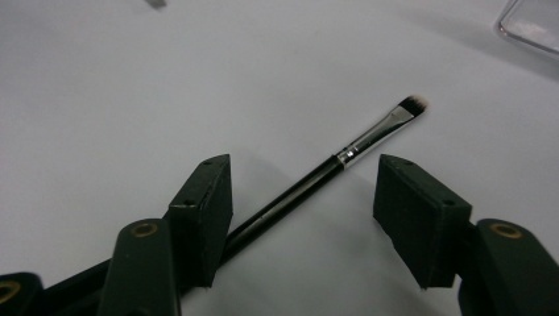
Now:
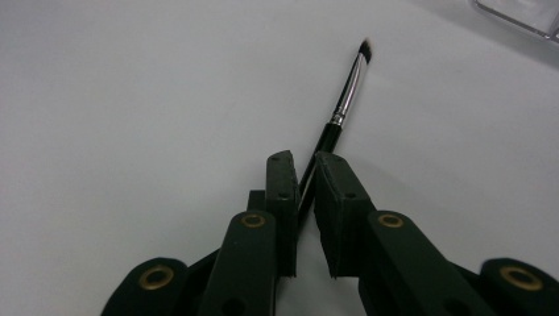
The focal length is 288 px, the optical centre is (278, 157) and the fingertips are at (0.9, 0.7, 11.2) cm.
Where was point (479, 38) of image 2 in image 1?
[511, 67]
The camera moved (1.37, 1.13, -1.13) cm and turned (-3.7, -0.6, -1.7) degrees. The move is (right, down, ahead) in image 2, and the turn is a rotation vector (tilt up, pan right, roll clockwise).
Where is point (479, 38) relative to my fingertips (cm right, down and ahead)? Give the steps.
Same point in image 1: (511, 67)
Lens distortion: small
Corrected for the turn = (511, 67) rotated by (3.7, 0.6, 1.7) degrees = (524, 53)
Parallax in x = 524 - 479 = 45 px
Pixels from centre = 524 - 278 = 246 px
Depth = (focal length · move right - pixels from centre · move ahead) / parallax = (288 · 1.37 - 246 · (-1.13)) / 45 = (394.56 - (-277.98)) / 45 = 672.54 / 45 = 14.9 cm
Right of the camera ≈ 10.5 cm
Down from the camera ≈ -6.3 cm
Offset = (right, down, depth) - fingertips = (10.5, -6.3, 14.9) - (0.9, 0.7, 11.2) = (9.6, -7.0, 3.7) cm
Would closing now pinch that exact spot? no
